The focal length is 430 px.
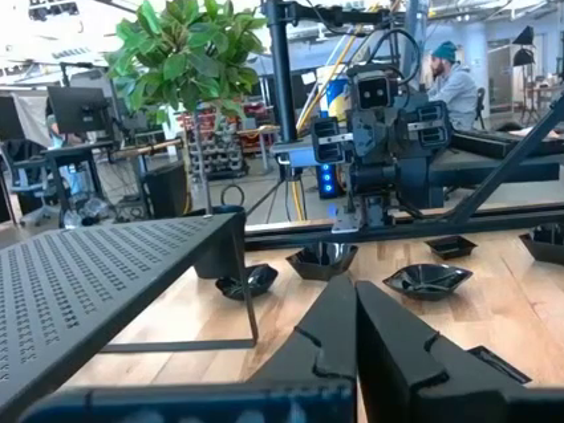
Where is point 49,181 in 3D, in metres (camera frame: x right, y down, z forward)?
(-1.980, -0.259, 3.855)

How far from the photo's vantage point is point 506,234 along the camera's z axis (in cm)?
77.2

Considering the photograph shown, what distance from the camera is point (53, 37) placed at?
458.7cm

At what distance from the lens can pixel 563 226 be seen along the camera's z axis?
69.5cm

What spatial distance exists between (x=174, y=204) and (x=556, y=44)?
3.790 metres

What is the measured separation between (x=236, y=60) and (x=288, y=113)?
0.554 m

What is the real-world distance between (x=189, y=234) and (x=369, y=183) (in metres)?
0.441

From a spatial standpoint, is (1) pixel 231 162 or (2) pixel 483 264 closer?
(2) pixel 483 264

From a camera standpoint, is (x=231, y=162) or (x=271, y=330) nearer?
(x=271, y=330)

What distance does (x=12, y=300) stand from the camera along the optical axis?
0.313 m

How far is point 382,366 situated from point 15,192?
4.614 meters

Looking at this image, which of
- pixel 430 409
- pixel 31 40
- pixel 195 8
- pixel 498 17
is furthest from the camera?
pixel 31 40

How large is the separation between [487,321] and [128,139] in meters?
4.216

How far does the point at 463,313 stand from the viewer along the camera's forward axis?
555 millimetres

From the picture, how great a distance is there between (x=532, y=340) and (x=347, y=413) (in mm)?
542

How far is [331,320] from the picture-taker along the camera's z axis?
0.079 m

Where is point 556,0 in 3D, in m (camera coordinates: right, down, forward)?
(2.340, -1.802, 3.482)

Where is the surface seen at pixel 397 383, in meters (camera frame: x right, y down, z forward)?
(0.019, 0.028, 0.067)

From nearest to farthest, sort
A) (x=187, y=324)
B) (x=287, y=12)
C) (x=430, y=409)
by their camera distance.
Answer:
1. (x=430, y=409)
2. (x=187, y=324)
3. (x=287, y=12)

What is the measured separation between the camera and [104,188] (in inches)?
160.94

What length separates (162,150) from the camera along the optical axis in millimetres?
4622

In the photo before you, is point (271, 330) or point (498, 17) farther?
point (498, 17)

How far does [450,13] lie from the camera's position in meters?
3.844
